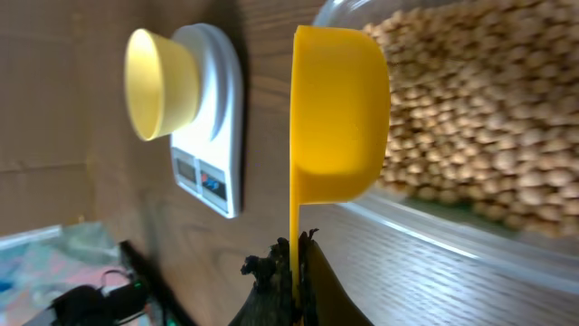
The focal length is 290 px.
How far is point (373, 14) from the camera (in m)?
0.153
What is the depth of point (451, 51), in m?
0.136
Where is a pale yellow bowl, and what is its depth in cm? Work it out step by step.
Location: (161, 71)
Edges: (161, 36), (161, 136)
Span in pixels = 136 - 36 = 100 px
True span: about 10.1 cm
Depth = focal length * true span / span in pixels = 290 * 10.1 / 100 = 29.3 cm
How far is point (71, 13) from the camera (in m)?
0.881
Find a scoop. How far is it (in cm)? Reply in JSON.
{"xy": [340, 87], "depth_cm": 9.1}
